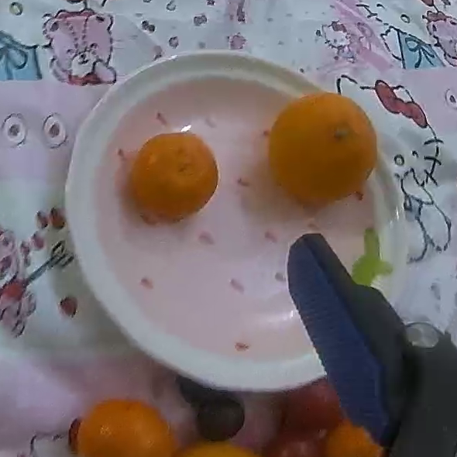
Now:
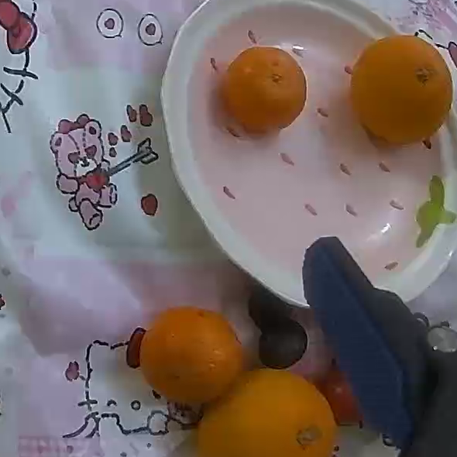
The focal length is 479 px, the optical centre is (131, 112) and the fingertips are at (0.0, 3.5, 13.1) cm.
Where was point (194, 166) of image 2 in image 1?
[106, 266]
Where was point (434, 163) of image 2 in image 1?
[367, 214]
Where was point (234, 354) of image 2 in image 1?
[166, 438]
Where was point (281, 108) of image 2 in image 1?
[190, 195]
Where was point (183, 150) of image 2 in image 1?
[92, 253]
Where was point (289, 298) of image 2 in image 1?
[214, 381]
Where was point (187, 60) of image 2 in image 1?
[91, 159]
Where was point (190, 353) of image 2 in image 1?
[124, 441]
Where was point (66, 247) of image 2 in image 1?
out of view
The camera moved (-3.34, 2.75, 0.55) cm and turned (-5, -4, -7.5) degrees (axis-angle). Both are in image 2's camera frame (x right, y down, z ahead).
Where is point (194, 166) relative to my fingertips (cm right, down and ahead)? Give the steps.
Same point in image 1: (106, 266)
Lens distortion: small
With the camera's turn undone = (106, 266) rotated by (5, 4, 7.5) degrees = (123, 219)
Parallax in x = 123 - 194 = -71 px
Pixels from centre = 123 - 131 = -8 px
Depth = (focal length × move right - pixels from centre × move ahead) / parallax = (479 × (-3.34) - (-8) × 0.55) / (-71) = (-1599.86 - (-4.4)) / (-71) = -1595.46 / (-71) = 22.5 cm
Right of the camera = (x - centre x) × depth / focal length = (194 - 131) × 22.5 / 479 = 3.0 cm
Down from the camera = (y - centre y) × depth / focal length = (166 - 112) × 22.5 / 479 = 2.5 cm
From the fingertips = (right, down, depth) - fingertips = (3.0, 2.5, 22.5) - (0.0, 3.5, 13.1) = (3.0, -1.0, 9.4) cm
If I closed now, would that point be between the fingertips? no
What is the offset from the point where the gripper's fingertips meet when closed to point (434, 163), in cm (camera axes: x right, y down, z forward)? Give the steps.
Same point in image 1: (367, 214)
Lens distortion: too large to triangulate
Depth ≈ 25.5 cm
Right of the camera ≈ 19.0 cm
Down from the camera ≈ 3.2 cm
From the fingertips = (right, down, depth) - fingertips = (19.0, 3.2, 25.5) - (0.0, 3.5, 13.1) = (19.0, -0.3, 12.4) cm
If I closed now, would that point be between the fingertips? no
